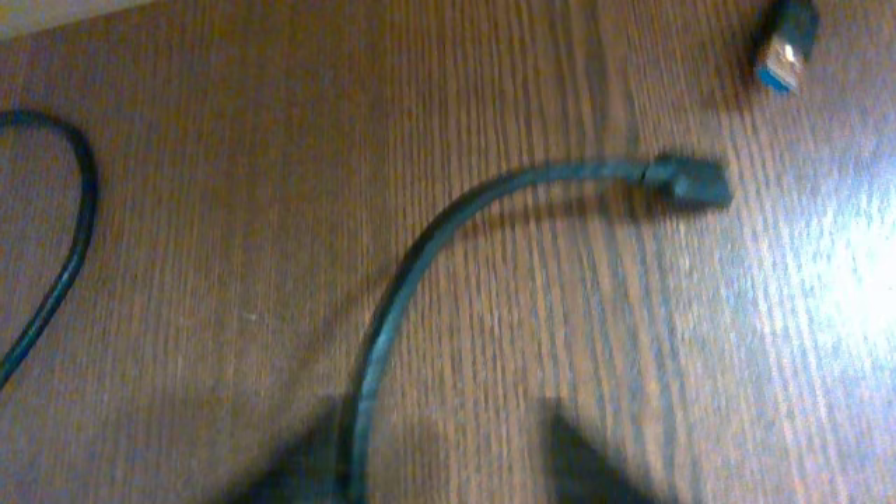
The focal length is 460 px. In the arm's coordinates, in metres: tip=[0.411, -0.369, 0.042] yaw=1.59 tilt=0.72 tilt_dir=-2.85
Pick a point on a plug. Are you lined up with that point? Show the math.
Plug: pixel (689, 181)
Going straight down, the gripper lands at: (481, 402)
Gap right in the picture ≈ 0.066 m
Gap up in the picture ≈ 0.066 m
Picture right, in the arm's axes = (cos(yaw), sin(yaw)) = (cos(1.59), sin(1.59)) = (-0.019, 1.000)
Picture up, in the arm's axes = (-sin(yaw), cos(yaw)) = (-1.000, -0.019)
Move = gap right · picture right + gap up · picture up = 0.066 · (-0.019, 1.000) + 0.066 · (-1.000, -0.019) = (-0.067, 0.065) m
Target = tip + move = (0.411, -0.369) + (-0.067, 0.065) = (0.344, -0.304) m
Length of the move = √((-0.067)² + 0.065²) = 0.093 m
Lined up (within 0.02 m)? 0.093 ≥ 0.02, so no
